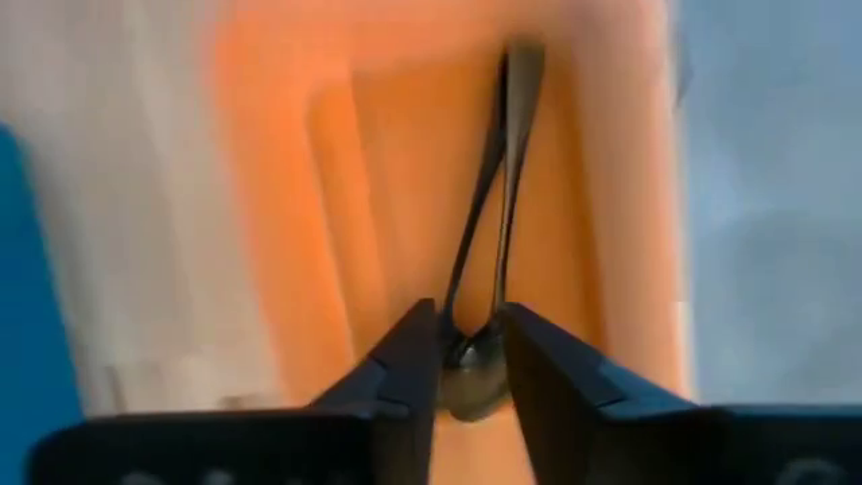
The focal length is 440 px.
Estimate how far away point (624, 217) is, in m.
0.162
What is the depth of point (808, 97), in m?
0.195
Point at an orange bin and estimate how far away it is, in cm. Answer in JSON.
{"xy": [354, 80], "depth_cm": 18.9}
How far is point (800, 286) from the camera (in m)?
0.210
